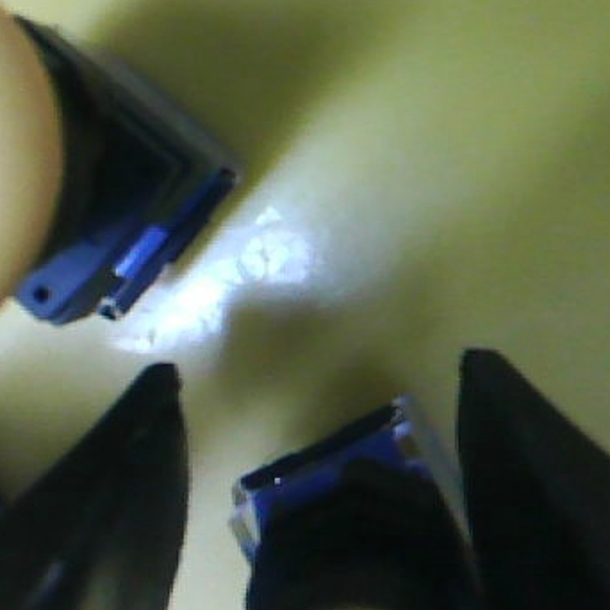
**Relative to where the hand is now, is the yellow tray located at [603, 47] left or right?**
Right

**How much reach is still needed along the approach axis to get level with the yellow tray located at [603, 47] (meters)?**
0.044 meters

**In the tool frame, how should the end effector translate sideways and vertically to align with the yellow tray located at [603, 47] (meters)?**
0.043 meters to the right, then 0.042 meters up

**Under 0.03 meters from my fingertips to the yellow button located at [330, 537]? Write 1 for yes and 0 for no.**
1

